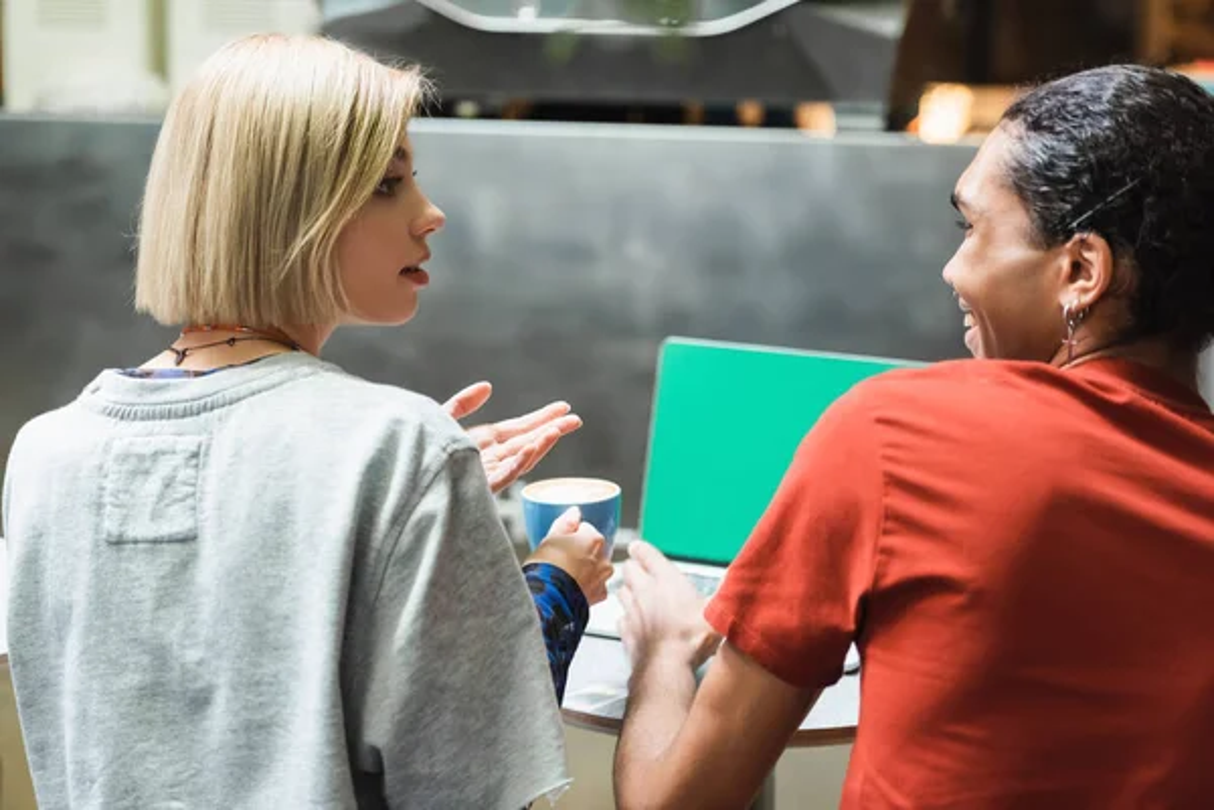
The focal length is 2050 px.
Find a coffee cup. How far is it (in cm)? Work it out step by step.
Position in the image: (567, 497)
Endpoints: (523, 507), (618, 507)
Apparent span = 618 − 523 = 95 px
Physical span ≈ 8.4 cm
Depth = focal length × physical span ÷ apparent span = 2050 × 8.4 ÷ 95 = 181.3 cm
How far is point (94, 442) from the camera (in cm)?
138.6
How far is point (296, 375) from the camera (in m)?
1.372
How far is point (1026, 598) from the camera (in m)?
1.340
